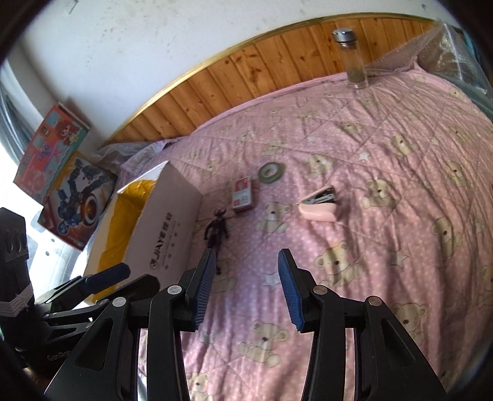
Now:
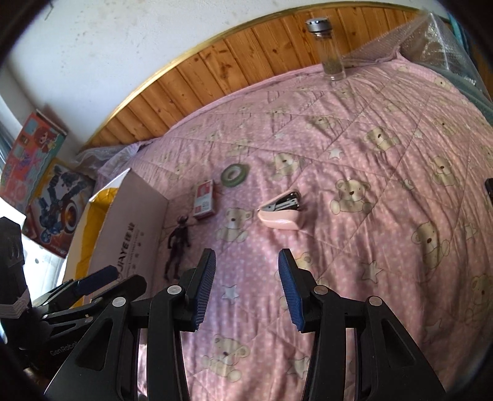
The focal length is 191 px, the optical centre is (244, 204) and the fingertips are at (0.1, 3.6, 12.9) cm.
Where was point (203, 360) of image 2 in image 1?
[240, 347]
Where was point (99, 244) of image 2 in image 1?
[138, 231]
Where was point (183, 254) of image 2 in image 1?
[221, 244]
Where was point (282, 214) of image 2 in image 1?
[322, 207]
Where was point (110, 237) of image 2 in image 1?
[148, 225]
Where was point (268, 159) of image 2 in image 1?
[302, 159]
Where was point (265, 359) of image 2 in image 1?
[305, 342]
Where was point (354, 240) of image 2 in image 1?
[383, 231]
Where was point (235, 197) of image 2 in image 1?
[273, 192]
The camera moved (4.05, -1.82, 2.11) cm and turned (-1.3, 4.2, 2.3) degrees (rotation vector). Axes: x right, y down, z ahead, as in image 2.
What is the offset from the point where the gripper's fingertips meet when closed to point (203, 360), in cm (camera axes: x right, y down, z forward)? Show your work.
In image 1: (240, 347)
Lens distortion: too large to triangulate
Depth: about 18.0 cm
Right of the camera: about -5.3 cm
Down from the camera: about 20.0 cm
Offset = (right, down, depth) - fingertips = (-5.3, 20.0, 18.0) - (0.1, 3.6, 12.9) = (-5.4, 16.4, 5.1) cm
Between the fingers? no
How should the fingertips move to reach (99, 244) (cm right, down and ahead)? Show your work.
In image 1: (138, 231)
Lens distortion: too large to triangulate
Depth: about 21.8 cm
Right of the camera: about -21.4 cm
Down from the camera: about 5.9 cm
Offset = (right, down, depth) - fingertips = (-21.4, 5.9, 21.8) - (0.1, 3.6, 12.9) = (-21.5, 2.3, 8.9) cm
Between the fingers? no
